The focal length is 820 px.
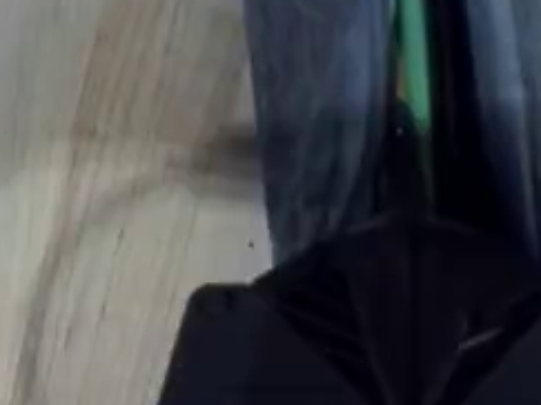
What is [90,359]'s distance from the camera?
0.893 feet

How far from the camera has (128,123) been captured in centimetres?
25.8

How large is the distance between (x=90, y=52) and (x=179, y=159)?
0.041 m

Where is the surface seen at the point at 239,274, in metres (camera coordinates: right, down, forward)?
(-0.009, 0.023, 0.261)

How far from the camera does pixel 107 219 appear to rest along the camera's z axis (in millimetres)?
264

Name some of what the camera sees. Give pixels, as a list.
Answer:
- pouch [319, 16]

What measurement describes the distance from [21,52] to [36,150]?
0.098ft

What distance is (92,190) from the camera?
0.863ft

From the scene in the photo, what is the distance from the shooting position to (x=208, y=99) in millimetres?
253

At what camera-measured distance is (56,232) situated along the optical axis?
10.50 inches

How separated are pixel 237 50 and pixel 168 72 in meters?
0.022

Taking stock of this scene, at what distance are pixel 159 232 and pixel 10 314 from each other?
2.13 inches

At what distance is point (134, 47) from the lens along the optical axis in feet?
0.834

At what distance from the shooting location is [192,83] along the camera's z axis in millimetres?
253

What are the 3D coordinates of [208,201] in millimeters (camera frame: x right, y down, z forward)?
(-18, 0, 259)
